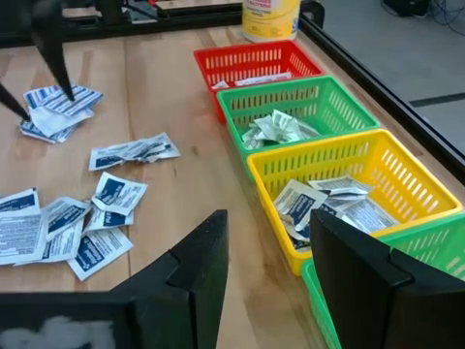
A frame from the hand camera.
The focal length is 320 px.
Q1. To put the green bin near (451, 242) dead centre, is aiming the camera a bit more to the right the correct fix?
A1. Yes

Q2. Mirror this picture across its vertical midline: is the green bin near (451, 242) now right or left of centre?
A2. Left

